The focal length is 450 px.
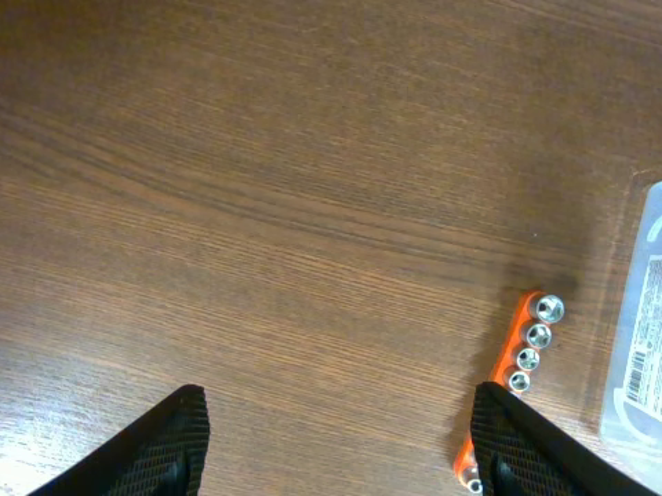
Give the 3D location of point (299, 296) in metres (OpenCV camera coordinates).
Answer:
(-0.018, 0.029, 0.270)

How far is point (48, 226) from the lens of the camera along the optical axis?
0.276m

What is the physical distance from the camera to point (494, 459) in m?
0.082

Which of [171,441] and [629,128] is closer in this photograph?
[171,441]

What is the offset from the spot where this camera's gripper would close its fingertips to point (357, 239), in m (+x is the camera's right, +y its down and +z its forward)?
(0.015, -0.039, 0.175)

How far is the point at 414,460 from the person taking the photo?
0.872 ft

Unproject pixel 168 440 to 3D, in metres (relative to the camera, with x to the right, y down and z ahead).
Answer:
(-0.027, 0.033, 0.076)

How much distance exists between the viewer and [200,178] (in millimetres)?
274

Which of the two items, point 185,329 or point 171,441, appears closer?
point 171,441

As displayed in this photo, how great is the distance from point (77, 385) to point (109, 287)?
0.205ft

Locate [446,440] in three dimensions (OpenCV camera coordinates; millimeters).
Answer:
(69, 115, 265)

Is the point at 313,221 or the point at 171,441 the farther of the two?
the point at 313,221

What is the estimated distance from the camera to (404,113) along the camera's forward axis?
27.1cm

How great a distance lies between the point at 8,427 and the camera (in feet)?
0.899

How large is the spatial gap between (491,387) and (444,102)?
0.719 ft

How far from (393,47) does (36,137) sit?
0.226 m

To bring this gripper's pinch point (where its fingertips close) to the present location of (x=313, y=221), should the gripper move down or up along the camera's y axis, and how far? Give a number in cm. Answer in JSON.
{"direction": "up", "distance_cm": 5.0}

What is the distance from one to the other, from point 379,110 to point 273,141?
6.7cm

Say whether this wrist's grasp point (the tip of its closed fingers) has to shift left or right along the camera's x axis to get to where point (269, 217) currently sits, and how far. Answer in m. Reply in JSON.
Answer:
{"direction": "left", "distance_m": 0.038}

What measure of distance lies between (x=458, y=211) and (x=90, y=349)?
238mm

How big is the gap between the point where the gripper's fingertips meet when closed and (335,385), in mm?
180

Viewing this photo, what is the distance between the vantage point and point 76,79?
27.8 cm

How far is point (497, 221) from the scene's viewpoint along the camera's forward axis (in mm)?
267

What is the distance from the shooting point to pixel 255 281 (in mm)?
271

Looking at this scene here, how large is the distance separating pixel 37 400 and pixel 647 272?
0.376 m
